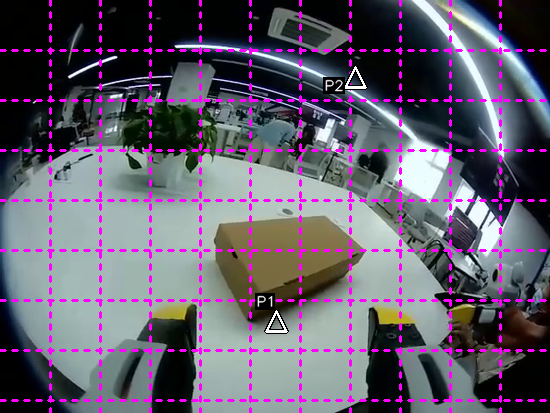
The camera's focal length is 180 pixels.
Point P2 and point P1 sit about 4.63 m from each other.
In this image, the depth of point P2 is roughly 2.84 m.
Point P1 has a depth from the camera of 0.28 m.
